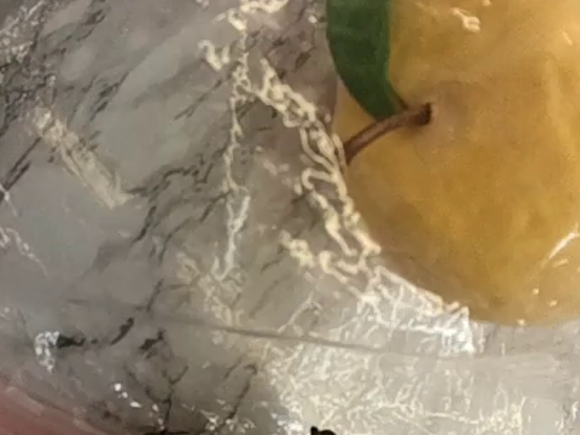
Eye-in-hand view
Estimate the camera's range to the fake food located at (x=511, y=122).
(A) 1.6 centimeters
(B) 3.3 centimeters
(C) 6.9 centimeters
(C) 6.9 centimeters
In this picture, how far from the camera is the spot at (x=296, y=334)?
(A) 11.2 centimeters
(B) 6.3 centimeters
(A) 11.2 centimeters
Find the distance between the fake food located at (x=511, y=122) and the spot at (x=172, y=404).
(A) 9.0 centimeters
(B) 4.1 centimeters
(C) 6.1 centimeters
(A) 9.0 centimeters
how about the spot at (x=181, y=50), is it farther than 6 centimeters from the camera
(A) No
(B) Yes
(B) Yes
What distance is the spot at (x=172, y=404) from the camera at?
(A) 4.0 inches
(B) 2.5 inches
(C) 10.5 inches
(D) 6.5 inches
(A) 4.0 inches
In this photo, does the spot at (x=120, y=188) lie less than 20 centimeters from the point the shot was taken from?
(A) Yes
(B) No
(A) Yes
